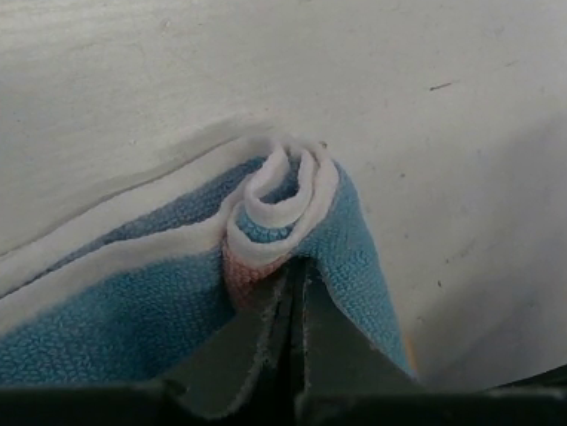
| the coil at pixel (281, 190) depth from viewpoint | 144mm |
| depth difference (the surface at (435, 168) farther than the surface at (164, 106)) | 46mm |
| depth of the surface at (30, 55) | 124mm |
